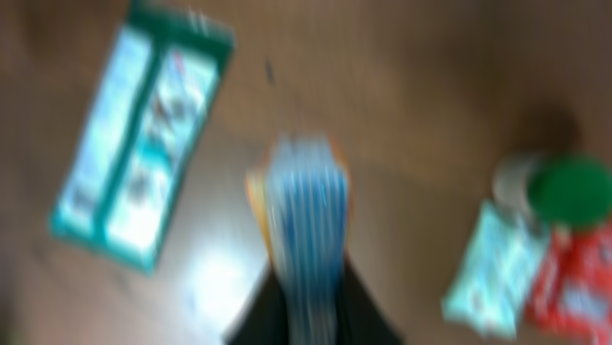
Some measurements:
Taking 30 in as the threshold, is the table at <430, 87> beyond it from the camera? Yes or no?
No.

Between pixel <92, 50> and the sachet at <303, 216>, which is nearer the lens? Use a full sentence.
Between the sachet at <303, 216> and pixel <92, 50>, the lens is nearest to the sachet at <303, 216>.

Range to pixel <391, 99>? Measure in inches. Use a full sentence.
From the viewpoint of this photo, pixel <391, 99> is 14.3 in away.

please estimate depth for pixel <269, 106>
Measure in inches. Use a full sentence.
Looking through the camera, pixel <269, 106> is about 14.7 in away.

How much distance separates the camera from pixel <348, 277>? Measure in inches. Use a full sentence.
From the viewpoint of this photo, pixel <348, 277> is 2.9 in away.

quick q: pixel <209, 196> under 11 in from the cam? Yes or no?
No.

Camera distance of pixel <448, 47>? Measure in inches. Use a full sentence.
In camera coordinates, pixel <448, 47> has a depth of 14.1 in.

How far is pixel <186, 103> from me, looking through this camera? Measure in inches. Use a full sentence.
The camera sees pixel <186, 103> at a depth of 14.4 in.

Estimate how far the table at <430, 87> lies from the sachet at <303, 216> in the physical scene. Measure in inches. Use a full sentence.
Taking depth into account, the sachet at <303, 216> and the table at <430, 87> are 13.5 in apart.

